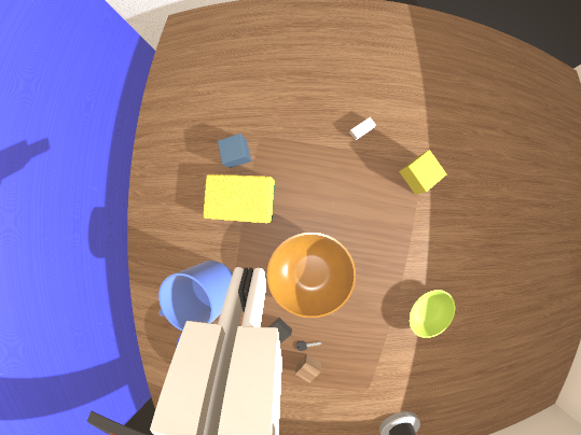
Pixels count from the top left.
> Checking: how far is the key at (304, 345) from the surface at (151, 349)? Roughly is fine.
34 centimeters.
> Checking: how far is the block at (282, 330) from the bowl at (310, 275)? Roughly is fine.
10 centimeters.
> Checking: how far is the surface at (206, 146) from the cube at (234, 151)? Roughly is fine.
8 centimeters.
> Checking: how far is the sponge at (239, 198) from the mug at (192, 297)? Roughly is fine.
20 centimeters.
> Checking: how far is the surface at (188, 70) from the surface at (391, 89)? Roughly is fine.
40 centimeters.
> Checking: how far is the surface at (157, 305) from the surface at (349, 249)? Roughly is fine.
39 centimeters.
